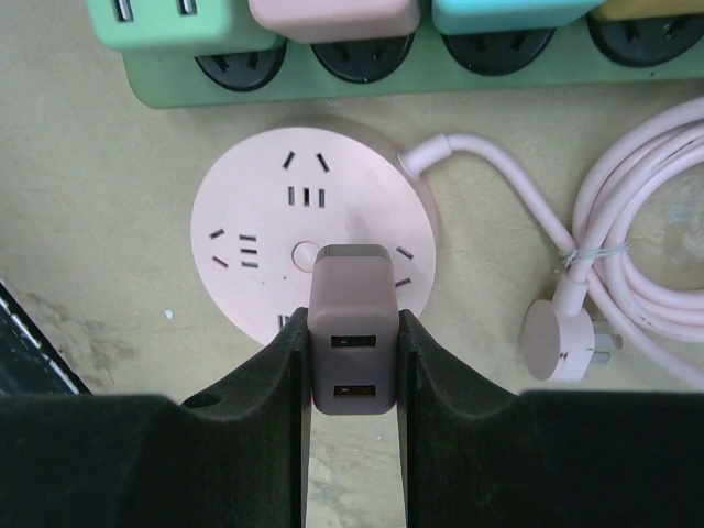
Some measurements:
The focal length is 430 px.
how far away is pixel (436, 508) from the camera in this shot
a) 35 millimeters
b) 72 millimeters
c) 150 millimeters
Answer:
b
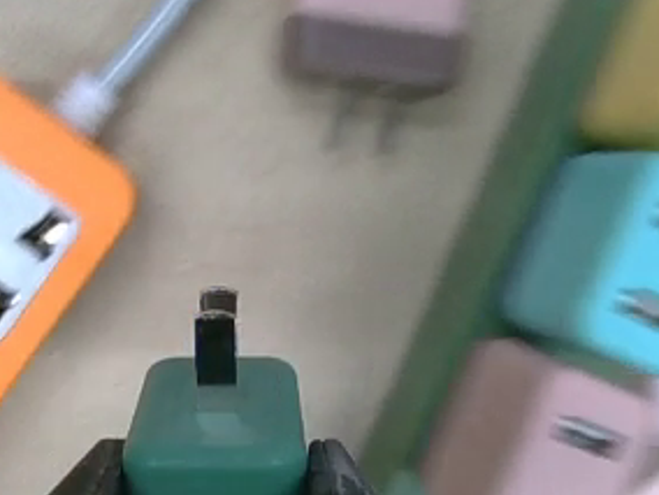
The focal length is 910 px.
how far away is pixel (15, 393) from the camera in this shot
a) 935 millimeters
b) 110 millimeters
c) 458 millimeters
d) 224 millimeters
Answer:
d
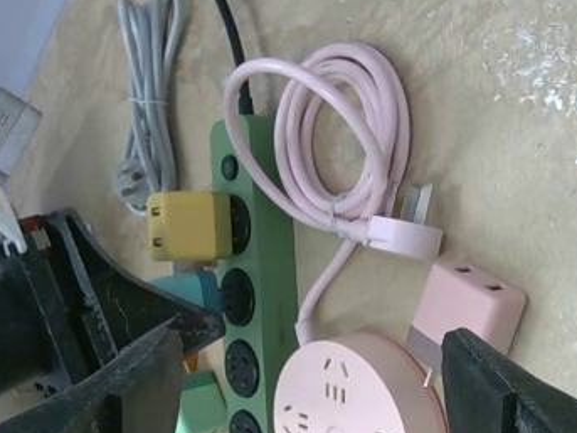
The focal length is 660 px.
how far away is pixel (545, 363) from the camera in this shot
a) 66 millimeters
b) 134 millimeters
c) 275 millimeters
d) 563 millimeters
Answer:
c
